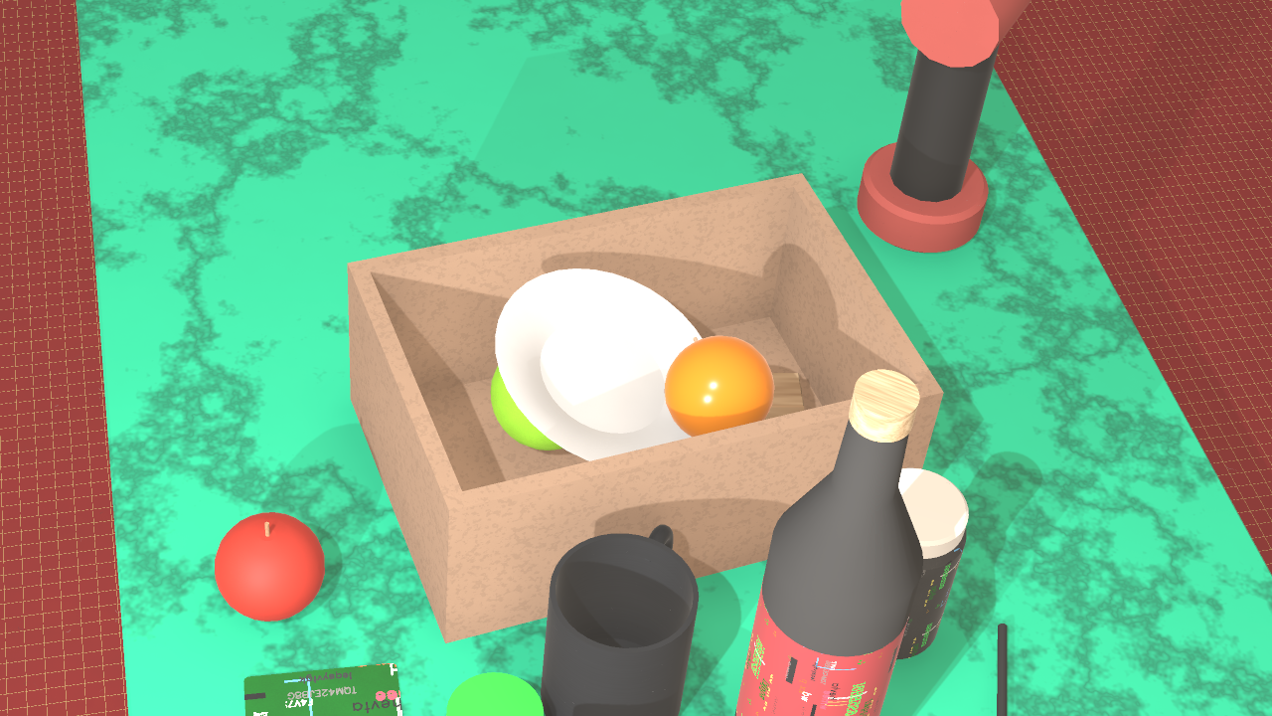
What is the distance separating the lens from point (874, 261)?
1443 millimetres

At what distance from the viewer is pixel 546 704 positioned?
1.151m

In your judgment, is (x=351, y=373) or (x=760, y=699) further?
(x=351, y=373)

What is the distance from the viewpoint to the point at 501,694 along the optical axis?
1.132 m

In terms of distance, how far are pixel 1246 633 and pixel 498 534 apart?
1.519ft

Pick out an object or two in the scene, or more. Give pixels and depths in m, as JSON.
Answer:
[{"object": "plate", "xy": [592, 360], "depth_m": 1.234}, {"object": "mug", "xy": [623, 613], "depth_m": 1.176}]

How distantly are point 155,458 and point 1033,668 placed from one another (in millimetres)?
546

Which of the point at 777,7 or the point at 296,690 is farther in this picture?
the point at 777,7

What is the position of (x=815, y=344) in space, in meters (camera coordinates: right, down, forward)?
(0.116, -0.009, 1.328)

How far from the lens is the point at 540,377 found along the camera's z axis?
1.210m

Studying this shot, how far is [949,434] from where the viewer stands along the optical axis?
133.4 cm

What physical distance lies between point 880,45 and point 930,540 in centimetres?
60.2

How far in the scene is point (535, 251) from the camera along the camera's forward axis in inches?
49.67

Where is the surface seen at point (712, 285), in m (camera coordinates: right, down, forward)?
(0.050, -0.047, 1.346)

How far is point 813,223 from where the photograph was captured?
1.290 meters

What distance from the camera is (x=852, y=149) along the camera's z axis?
5.007 feet

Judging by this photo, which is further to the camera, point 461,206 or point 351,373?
point 461,206

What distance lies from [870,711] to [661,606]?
0.477 feet
